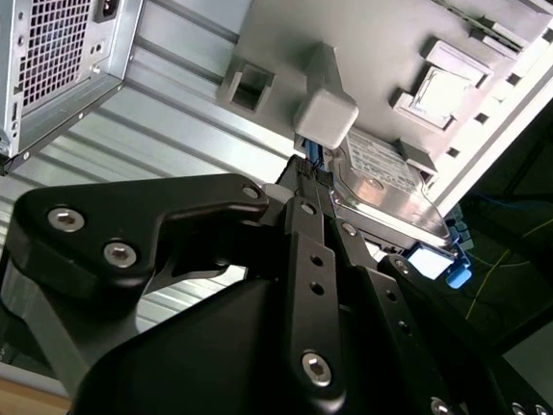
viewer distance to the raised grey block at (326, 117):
20.9 cm
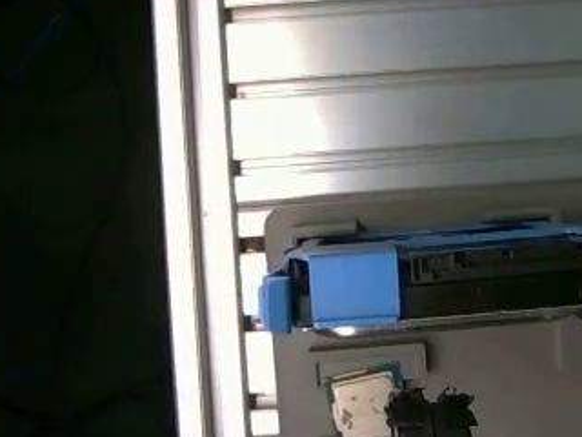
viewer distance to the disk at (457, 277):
21.1 cm
